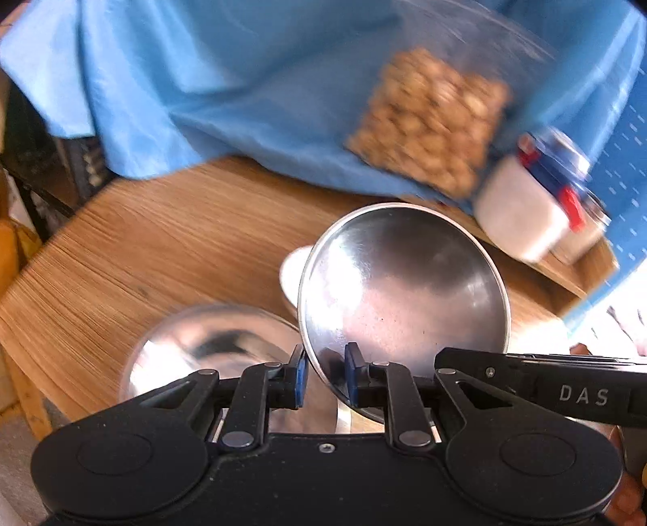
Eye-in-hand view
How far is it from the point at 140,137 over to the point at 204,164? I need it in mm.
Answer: 105
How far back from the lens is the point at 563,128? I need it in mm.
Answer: 245
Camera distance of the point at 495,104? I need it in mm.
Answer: 250
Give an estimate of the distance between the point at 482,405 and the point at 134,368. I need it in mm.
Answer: 216
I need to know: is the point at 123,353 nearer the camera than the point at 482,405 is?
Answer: no
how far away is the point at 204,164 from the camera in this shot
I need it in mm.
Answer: 382
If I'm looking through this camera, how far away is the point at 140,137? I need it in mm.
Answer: 300
